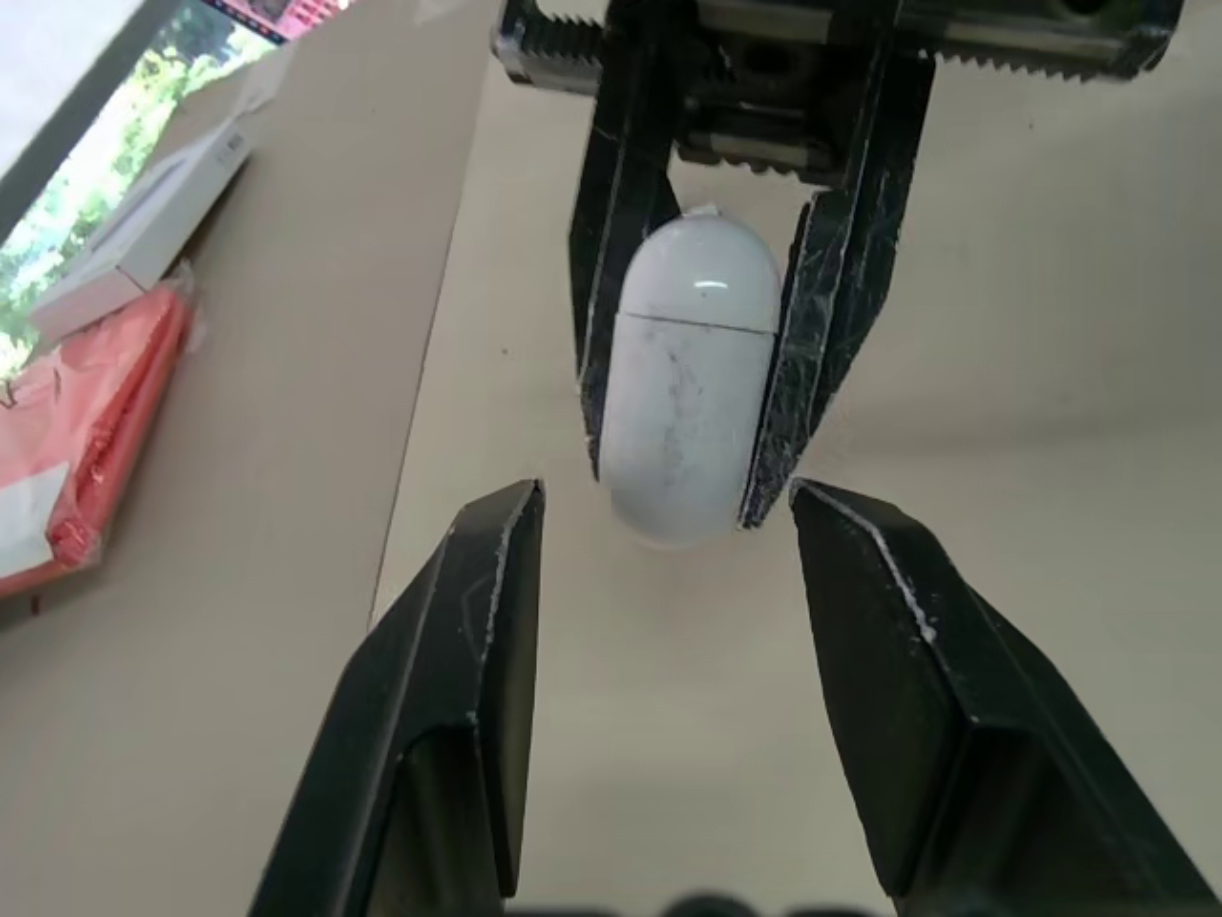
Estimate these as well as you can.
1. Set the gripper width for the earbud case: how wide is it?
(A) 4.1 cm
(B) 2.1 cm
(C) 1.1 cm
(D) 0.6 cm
(B) 2.1 cm
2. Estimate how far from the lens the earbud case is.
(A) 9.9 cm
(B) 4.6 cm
(A) 9.9 cm
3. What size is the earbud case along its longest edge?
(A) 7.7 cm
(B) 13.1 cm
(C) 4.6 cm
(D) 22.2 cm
(C) 4.6 cm
